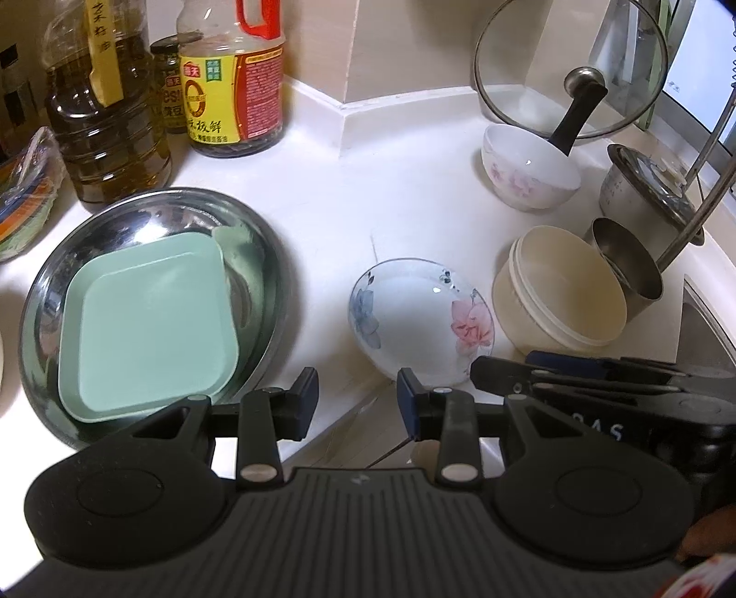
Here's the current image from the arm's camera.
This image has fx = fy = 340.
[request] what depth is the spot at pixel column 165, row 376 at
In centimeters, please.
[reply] About 18.6 cm from the camera.
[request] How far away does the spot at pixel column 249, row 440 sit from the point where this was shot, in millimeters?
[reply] That's 73 mm.
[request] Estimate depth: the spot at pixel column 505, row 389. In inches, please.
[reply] 7.4 in, roughly.
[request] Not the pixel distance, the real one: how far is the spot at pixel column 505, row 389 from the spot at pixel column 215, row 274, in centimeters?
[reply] Approximately 20.5 cm.
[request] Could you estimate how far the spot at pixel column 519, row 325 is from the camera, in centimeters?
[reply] It's about 23.4 cm away.
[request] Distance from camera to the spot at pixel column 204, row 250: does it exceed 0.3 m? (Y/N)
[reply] N.
